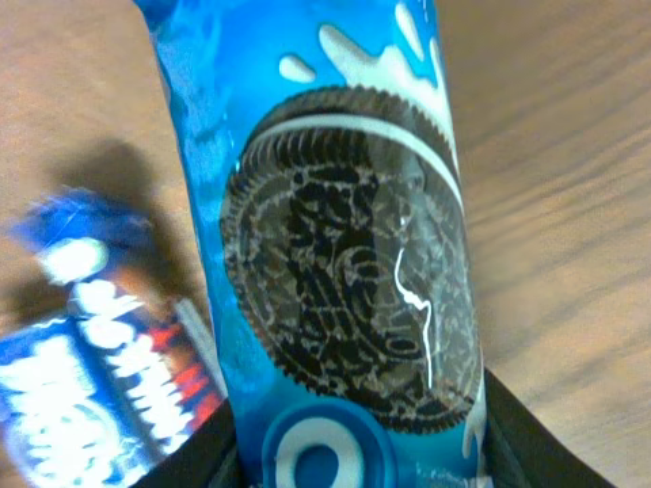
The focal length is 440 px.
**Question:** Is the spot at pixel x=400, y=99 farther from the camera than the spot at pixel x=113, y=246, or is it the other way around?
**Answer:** the spot at pixel x=113, y=246

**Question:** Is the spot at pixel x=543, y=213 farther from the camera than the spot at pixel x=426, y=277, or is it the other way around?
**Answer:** the spot at pixel x=543, y=213

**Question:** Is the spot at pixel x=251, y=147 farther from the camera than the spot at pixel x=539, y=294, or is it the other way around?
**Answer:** the spot at pixel x=539, y=294

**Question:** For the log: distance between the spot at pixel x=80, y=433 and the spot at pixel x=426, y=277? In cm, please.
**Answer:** approx. 15.6cm

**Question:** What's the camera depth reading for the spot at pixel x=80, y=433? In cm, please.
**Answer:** approx. 16.2cm

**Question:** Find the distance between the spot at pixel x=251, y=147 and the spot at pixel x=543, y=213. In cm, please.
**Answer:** approx. 12.7cm

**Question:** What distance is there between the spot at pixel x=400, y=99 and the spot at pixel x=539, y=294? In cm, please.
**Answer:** approx. 12.7cm

